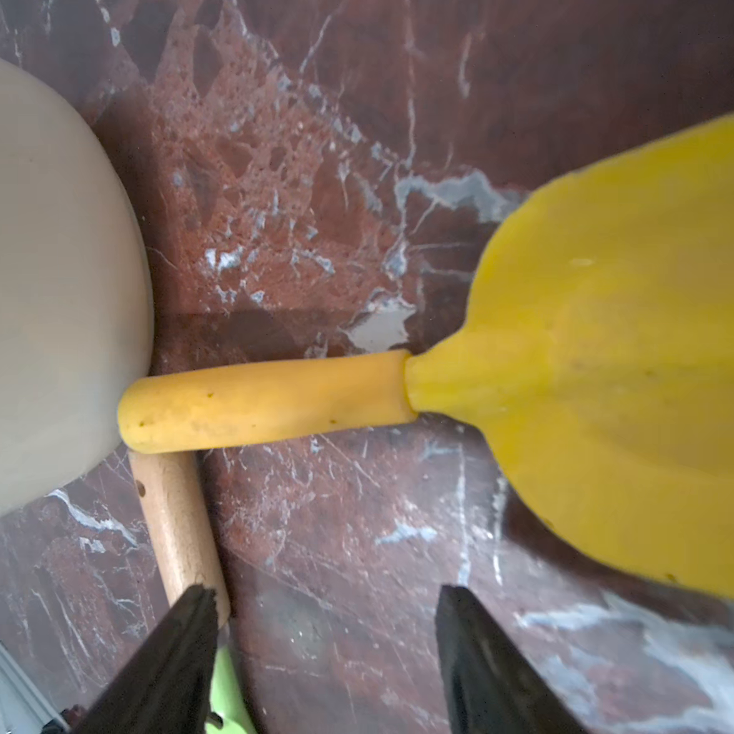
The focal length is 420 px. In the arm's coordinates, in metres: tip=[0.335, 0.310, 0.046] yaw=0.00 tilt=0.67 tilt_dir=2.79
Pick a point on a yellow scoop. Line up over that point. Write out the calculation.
Yellow scoop: pixel (689, 360)
Going straight down, the gripper lands at: (403, 521)
Offset right in the picture ≈ 0.055 m
Offset up in the picture ≈ 0.055 m
Picture right, in the arm's axes = (cos(yaw), sin(yaw)) = (cos(0.00), sin(0.00)) = (1.000, 0.000)
Picture up, in the arm's axes = (-sin(yaw), cos(yaw)) = (0.000, 1.000)
Move = offset right * picture right + offset up * picture up = 0.055 * (1.000, 0.000) + 0.055 * (0.000, 1.000) = (0.055, 0.055) m
New position = tip + move = (0.335, 0.310) + (0.055, 0.055) = (0.390, 0.365) m
Length of the move = sqrt(0.055^2 + 0.055^2) = 0.078 m
Lined up to begin with (within 0.02 m)? 0.078 >= 0.02, so no
